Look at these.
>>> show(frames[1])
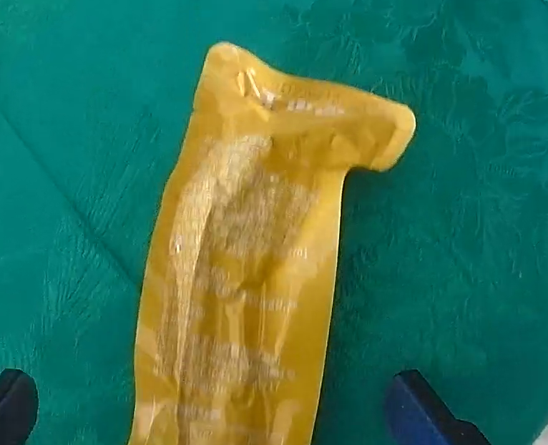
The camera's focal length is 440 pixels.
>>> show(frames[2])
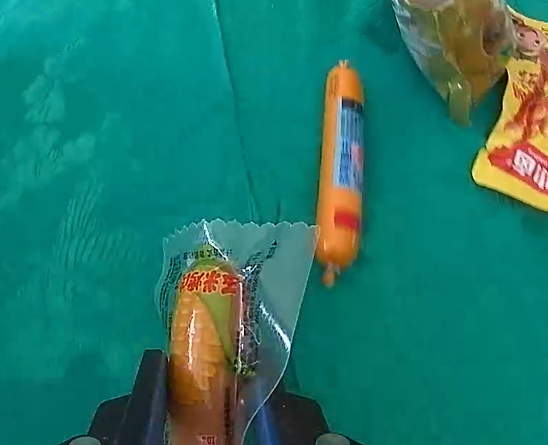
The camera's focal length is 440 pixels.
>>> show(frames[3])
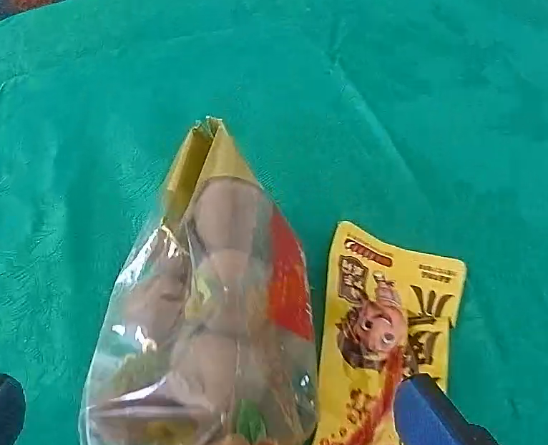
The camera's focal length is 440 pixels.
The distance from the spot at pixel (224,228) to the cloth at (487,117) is 23.1 cm.
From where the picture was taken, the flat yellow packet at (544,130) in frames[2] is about 18.5 cm away.
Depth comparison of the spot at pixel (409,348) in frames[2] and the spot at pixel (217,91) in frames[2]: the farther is the spot at pixel (217,91) in frames[2].
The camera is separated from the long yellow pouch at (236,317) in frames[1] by 11.2 cm.
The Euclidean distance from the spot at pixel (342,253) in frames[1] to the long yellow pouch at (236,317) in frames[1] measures 4.0 cm.
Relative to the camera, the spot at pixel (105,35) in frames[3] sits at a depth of 27.2 cm.
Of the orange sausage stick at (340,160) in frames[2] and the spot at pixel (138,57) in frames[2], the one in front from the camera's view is the orange sausage stick at (340,160) in frames[2].
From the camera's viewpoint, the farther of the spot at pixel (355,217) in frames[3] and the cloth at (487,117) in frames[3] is the cloth at (487,117) in frames[3].
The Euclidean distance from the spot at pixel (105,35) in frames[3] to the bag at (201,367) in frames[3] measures 25.8 cm.
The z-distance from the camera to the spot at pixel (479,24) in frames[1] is 15.1 cm.
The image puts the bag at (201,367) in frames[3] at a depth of 10.1 cm.
